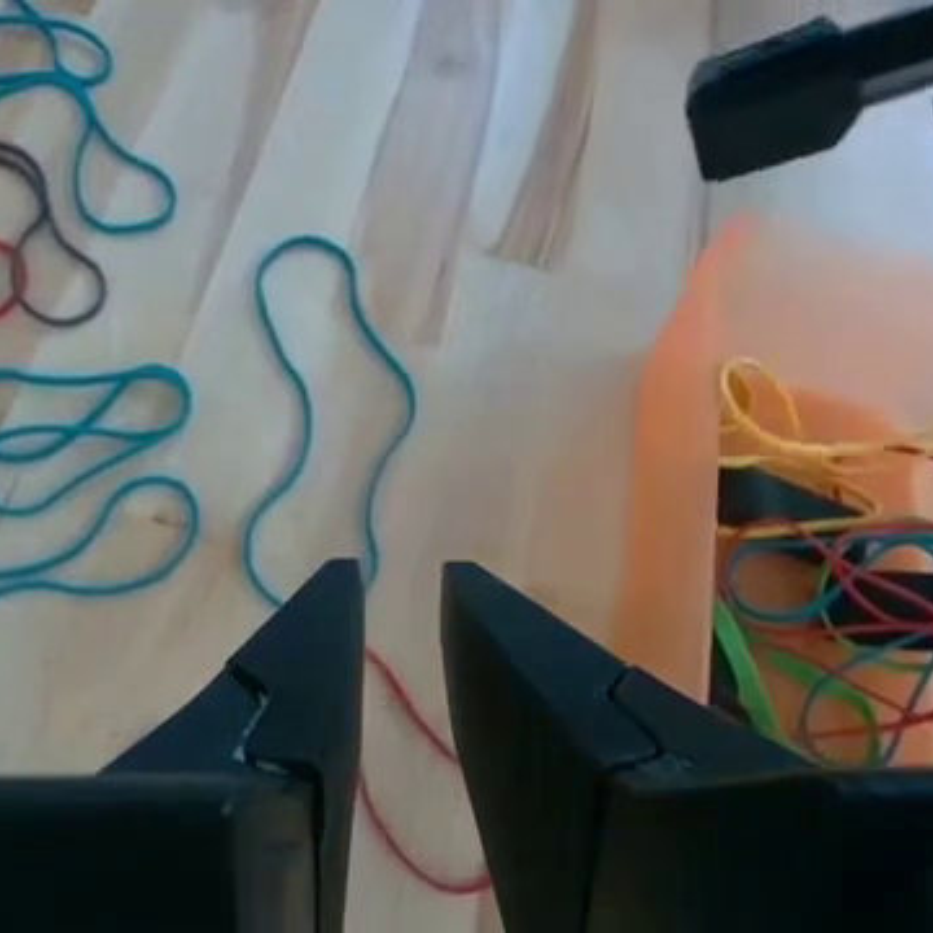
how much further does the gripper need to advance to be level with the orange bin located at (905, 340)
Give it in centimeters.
Around 20.1 centimetres forward.
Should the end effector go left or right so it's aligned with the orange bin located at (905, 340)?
For the orange bin located at (905, 340), it's right.
